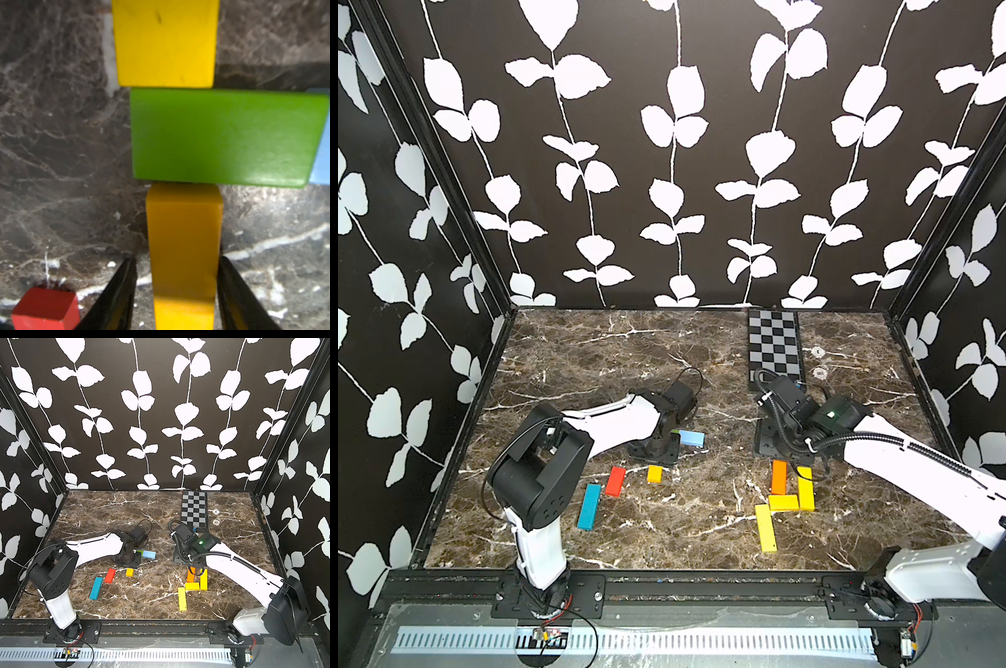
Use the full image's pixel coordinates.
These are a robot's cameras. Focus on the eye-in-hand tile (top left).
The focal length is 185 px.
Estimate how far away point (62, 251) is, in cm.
10.2
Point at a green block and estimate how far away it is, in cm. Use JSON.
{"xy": [227, 137], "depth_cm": 5.9}
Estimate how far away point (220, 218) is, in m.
0.071
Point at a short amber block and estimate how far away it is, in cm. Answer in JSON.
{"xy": [183, 243], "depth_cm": 7.5}
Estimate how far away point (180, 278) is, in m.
0.082
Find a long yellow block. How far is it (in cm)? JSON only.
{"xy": [165, 43], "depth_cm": 5.3}
